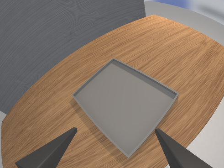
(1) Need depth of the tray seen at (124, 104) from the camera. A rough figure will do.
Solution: 28 centimeters.
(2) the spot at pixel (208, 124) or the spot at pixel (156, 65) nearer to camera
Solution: The spot at pixel (156, 65).
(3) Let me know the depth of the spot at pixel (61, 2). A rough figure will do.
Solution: 42 centimeters.
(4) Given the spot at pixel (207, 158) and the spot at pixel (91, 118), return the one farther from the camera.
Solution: The spot at pixel (207, 158).
